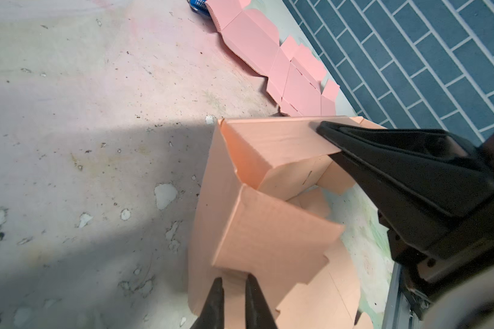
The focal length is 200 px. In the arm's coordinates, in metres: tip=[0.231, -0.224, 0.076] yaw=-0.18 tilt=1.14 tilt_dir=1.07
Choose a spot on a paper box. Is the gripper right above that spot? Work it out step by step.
Paper box: at (238, 218)
Where the gripper would land: (175, 294)
Offset right in the picture ≈ -0.012 m (measured parallel to the ground, though from here the point appears right of the landing spot)
Offset up in the picture ≈ 0.021 m
Picture right, in the arm's axes = (cos(yaw), sin(yaw)) = (cos(-0.18), sin(-0.18)) = (0.984, -0.179)
Picture up, in the arm's axes = (-sin(yaw), cos(yaw)) = (0.179, 0.984)
Move = offset right × picture right + offset up × picture up = -0.012 × (0.984, -0.179) + 0.021 × (0.179, 0.984) = (-0.008, 0.023) m
New position = tip + move = (0.231, -0.224) + (-0.008, 0.023) = (0.223, -0.201) m
Length of the move = √((-0.008)² + 0.023²) = 0.024 m
Lined up (within 0.02 m)? 0.024 ≥ 0.02, so no
